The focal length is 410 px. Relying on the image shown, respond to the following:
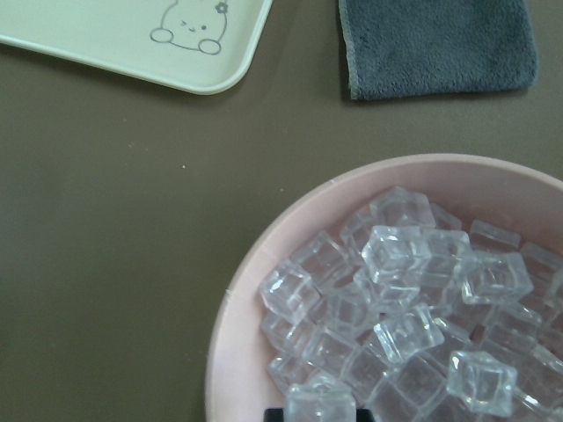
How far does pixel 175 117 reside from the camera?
1.011 feet

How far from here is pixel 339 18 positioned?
30.4 centimetres

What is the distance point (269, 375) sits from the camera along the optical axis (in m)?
0.218

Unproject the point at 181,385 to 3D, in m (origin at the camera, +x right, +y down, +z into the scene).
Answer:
(-0.068, 0.118, 0.273)

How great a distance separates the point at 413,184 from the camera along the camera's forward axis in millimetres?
199

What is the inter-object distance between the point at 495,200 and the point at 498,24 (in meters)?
0.148

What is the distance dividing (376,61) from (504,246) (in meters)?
0.150

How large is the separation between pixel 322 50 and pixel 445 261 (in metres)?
0.184

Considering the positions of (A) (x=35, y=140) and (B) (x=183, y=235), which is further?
(A) (x=35, y=140)

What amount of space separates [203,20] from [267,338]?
245 mm

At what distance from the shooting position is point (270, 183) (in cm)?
28.9

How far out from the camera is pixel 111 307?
0.948 ft

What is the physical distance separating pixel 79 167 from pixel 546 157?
0.332 m

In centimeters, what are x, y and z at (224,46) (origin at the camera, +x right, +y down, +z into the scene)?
(-4.4, -12.5, 31.2)

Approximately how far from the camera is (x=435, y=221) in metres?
0.215

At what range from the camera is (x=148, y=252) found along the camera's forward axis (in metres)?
0.292

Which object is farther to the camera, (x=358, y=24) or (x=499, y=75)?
(x=358, y=24)

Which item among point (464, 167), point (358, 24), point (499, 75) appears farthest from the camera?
point (358, 24)

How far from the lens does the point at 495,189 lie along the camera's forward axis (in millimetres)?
189

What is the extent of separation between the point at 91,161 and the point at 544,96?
0.328 meters

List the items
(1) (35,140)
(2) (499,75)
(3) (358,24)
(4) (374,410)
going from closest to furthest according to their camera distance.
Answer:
(4) (374,410)
(2) (499,75)
(3) (358,24)
(1) (35,140)

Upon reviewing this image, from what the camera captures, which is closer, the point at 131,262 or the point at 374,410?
the point at 374,410

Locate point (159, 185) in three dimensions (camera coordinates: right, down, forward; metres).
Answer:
(-0.091, -0.018, 0.300)
